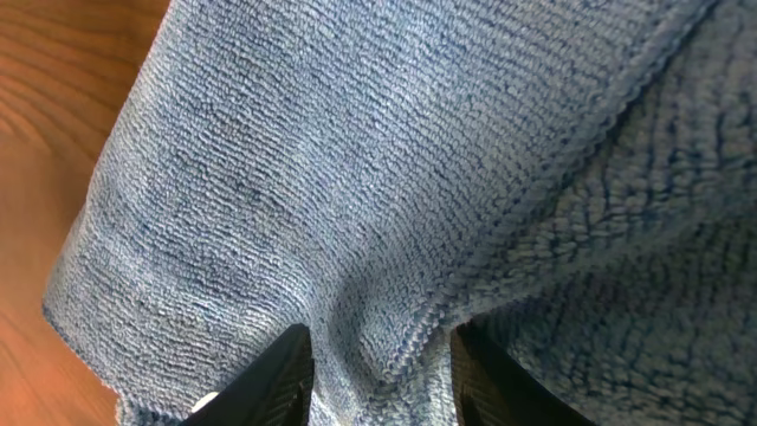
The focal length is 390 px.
| offset from gripper axis to the blue cloth @ (x=398, y=167) | right: 1 cm, up: 4 cm |
| the blue cloth @ (x=398, y=167) distance from lens | 9 cm |
